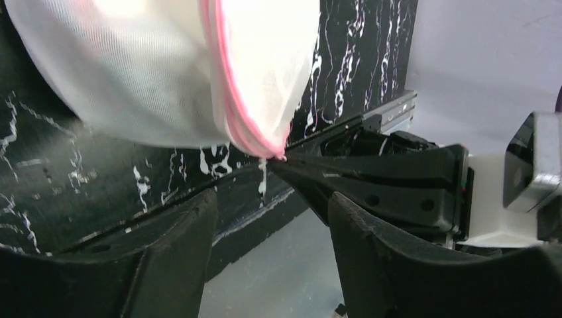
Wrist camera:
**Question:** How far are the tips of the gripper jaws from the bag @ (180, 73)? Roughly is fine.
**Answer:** ~0.08 m

